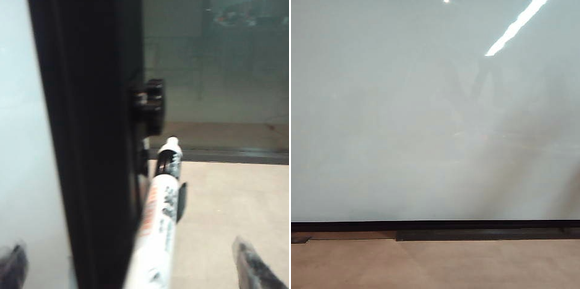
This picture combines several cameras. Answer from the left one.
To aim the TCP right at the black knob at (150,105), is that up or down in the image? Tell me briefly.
Up.
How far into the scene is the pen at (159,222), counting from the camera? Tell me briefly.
11.4 centimeters from the camera.
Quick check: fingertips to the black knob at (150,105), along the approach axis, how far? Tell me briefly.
About 3.0 centimeters.
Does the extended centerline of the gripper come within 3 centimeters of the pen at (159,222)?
Yes.
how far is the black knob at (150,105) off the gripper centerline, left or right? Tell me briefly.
0.6 centimeters to the right.
